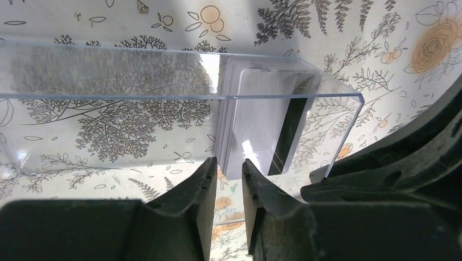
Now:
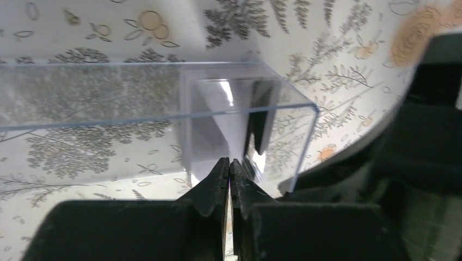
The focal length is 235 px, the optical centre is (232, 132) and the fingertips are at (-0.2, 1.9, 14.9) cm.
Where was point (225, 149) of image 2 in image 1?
[261, 138]
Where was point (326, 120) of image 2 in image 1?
[347, 119]
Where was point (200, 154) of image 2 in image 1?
[234, 144]
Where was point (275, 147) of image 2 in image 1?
[299, 142]
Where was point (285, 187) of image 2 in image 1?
[319, 175]
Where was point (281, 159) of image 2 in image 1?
[303, 154]
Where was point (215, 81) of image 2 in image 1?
[260, 71]
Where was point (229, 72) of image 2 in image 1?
[274, 64]
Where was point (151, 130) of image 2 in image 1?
[192, 118]
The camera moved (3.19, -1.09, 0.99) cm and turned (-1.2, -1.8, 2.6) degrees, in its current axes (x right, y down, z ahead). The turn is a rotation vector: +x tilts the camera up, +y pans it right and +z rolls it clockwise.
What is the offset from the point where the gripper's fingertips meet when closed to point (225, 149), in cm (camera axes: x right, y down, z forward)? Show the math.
In image 1: (261, 138)
Lens distortion: small
Corrected for the turn = (261, 138) rotated by (1.2, 1.8, -2.6) degrees = (269, 132)
Disparity in x = 269 - 225 = 44 px
Pixels from centre = 269 - 232 = 37 px
Depth = (focal length · move right - pixels from centre · move ahead) / disparity = (235 · 3.19 - 37 · 0.99) / 44 = (749.65 - 36.63) / 44 = 713.02 / 44 = 16.2 cm
Right of the camera = (x - centre x) · depth / focal length = (225 - 232) · 16.2 / 235 = -0.5 cm
Down from the camera = (y - centre y) · depth / focal length = (149 - 132) · 16.2 / 235 = 1.2 cm
From the fingertips = (right, down, depth) - fingertips = (-0.5, 1.2, 16.2) - (-0.2, 1.9, 14.9) = (-0.3, -0.7, 1.3) cm
Between the fingers? maybe
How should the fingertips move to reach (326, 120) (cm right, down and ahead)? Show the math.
In image 1: (347, 119)
Lens distortion: small
Corrected for the turn = (347, 119) rotated by (1.2, 1.8, -2.6) degrees = (356, 108)
Disparity in x = 356 - 326 = 30 px
Pixels from centre = 356 - 232 = 124 px
Depth = (focal length · move right - pixels from centre · move ahead) / disparity = (235 · 3.19 - 124 · 0.99) / 30 = (749.65 - 122.76) / 30 = 626.89 / 30 = 20.9 cm
Right of the camera = (x - centre x) · depth / focal length = (326 - 232) · 20.9 / 235 = 8.4 cm
Down from the camera = (y - centre y) · depth / focal length = (120 - 132) · 20.9 / 235 = -1.1 cm
From the fingertips = (right, down, depth) - fingertips = (8.4, -1.1, 20.9) - (-0.2, 1.9, 14.9) = (8.6, -3.0, 6.0) cm
Between the fingers? no
